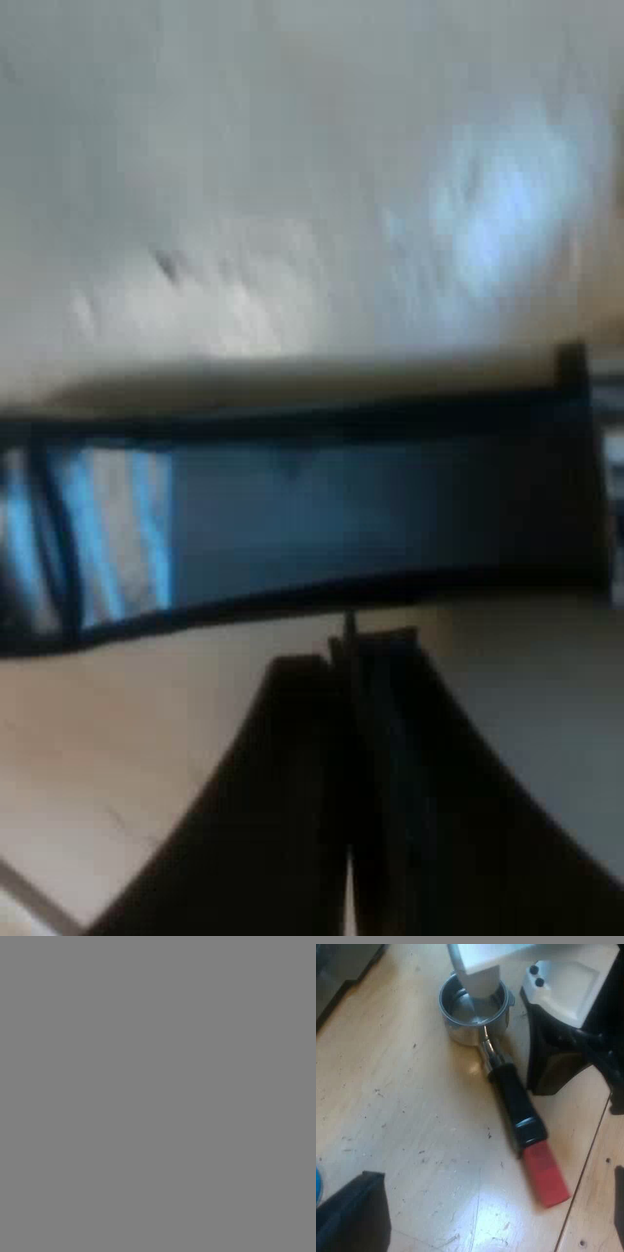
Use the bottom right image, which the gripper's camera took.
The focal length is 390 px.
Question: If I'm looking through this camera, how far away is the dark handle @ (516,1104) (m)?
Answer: Roughly 0.304 m.

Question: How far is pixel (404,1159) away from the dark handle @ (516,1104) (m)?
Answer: Roughly 0.100 m.

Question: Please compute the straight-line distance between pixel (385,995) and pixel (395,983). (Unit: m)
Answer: Roughly 0.017 m.

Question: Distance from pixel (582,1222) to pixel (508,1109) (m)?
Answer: Roughly 0.105 m.

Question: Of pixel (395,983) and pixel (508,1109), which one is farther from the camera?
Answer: Pixel (395,983).

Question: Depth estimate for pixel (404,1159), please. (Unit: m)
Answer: Roughly 0.311 m.

